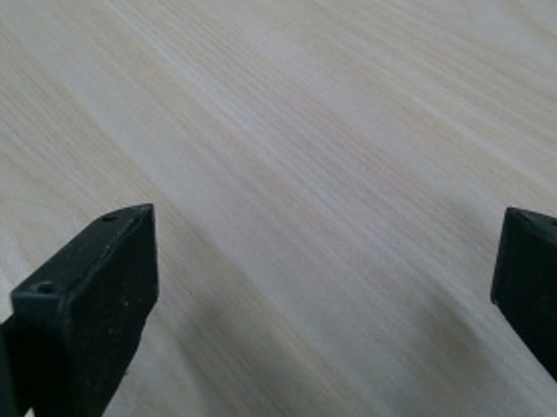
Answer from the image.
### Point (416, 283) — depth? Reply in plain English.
4.6 inches from the camera.

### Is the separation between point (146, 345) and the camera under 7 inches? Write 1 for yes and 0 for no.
1

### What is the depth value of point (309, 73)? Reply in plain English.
Close to 5.9 inches.

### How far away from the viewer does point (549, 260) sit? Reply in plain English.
The camera is 2.9 inches from point (549, 260).

